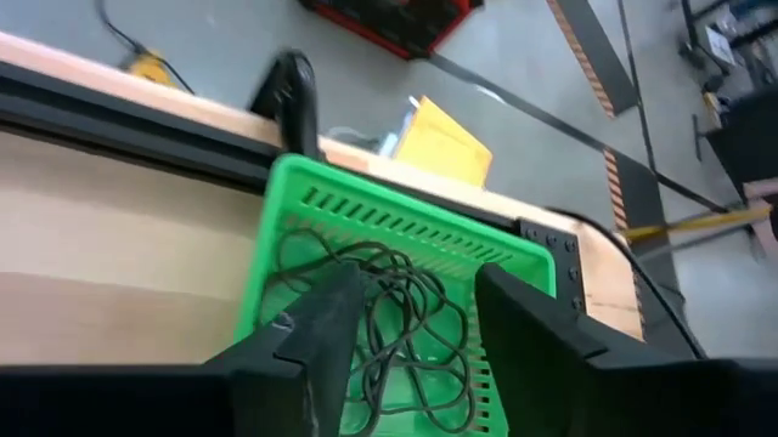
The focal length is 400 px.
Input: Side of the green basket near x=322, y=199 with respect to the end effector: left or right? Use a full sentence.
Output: Relative to my fingers, the green basket near x=322, y=199 is on my left.
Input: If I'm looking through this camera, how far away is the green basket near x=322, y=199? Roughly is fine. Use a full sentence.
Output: From where the picture was taken, the green basket near x=322, y=199 is about 173 mm away.
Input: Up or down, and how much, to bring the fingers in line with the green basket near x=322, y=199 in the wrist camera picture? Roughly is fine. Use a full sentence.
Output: On the wrist cam picture, the green basket near x=322, y=199 is away from where the fingers aim, vertically, by 1 mm up.
